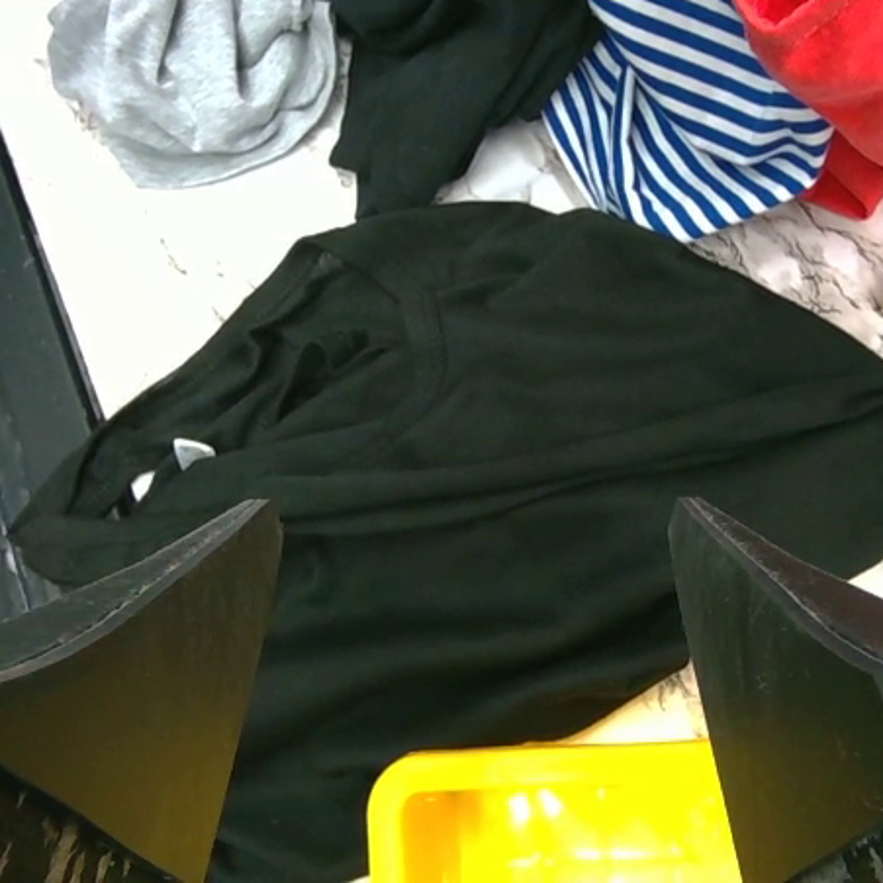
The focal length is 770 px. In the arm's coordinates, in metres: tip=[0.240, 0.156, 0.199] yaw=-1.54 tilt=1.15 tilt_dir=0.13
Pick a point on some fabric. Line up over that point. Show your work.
Fabric: pixel (194, 49)
Going straight down, the gripper lands at: (573, 572)
Gap right in the image ≈ -0.188 m
Gap up in the image ≈ 0.269 m
Image right, in the arm's axes = (cos(yaw), sin(yaw)) = (cos(-1.54), sin(-1.54)) = (0.031, -1.000)
Image up, in the arm's axes = (-sin(yaw), cos(yaw)) = (1.000, 0.031)
Move = gap right * image right + gap up * image up = -0.188 * (0.031, -1.000) + 0.269 * (1.000, 0.031) = (0.263, 0.196) m
New position = tip + move = (0.240, 0.156) + (0.263, 0.196) = (0.503, 0.352) m
Length of the move = sqrt(0.263^2 + 0.196^2) = 0.328 m
Already lined up (within 0.02 m)? 0.328 >= 0.02, so no
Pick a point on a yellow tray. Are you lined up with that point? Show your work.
Yellow tray: pixel (521, 813)
Going straight down, the gripper lands at: (573, 572)
Gap right in the image ≈ -0.028 m
Gap up in the image ≈ -0.092 m
Image right, in the arm's axes = (cos(yaw), sin(yaw)) = (cos(-1.54), sin(-1.54)) = (0.031, -1.000)
Image up, in the arm's axes = (-sin(yaw), cos(yaw)) = (1.000, 0.031)
Move = gap right * image right + gap up * image up = -0.028 * (0.031, -1.000) + (-0.092) * (1.000, 0.031) = (-0.093, 0.025) m
New position = tip + move = (0.240, 0.156) + (-0.093, 0.025) = (0.147, 0.181) m
Length of the move = sqrt((-0.093)^2 + 0.025^2) = 0.096 m
Lined up (within 0.02 m)? 0.096 >= 0.02, so no
